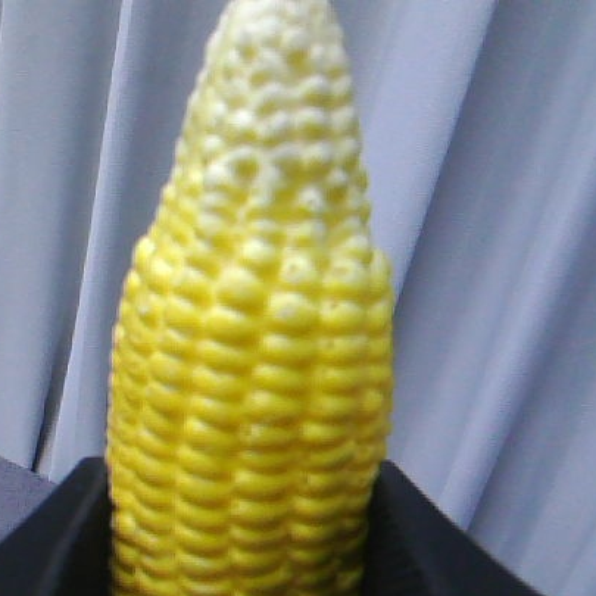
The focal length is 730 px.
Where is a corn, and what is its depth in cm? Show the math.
Position in the image: (250, 383)
Edge pixels: (114, 346), (390, 365)
Size in the image = √((390 - 114)² + (365 - 346)²) = 277 px
Actual size ≈ 3.8 cm
Depth = focal length · actual size / size in the image = 730 · 3.8 / 277 = 10.0 cm
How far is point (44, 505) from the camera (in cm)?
9.9
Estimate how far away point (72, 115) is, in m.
0.679
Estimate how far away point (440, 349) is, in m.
0.647
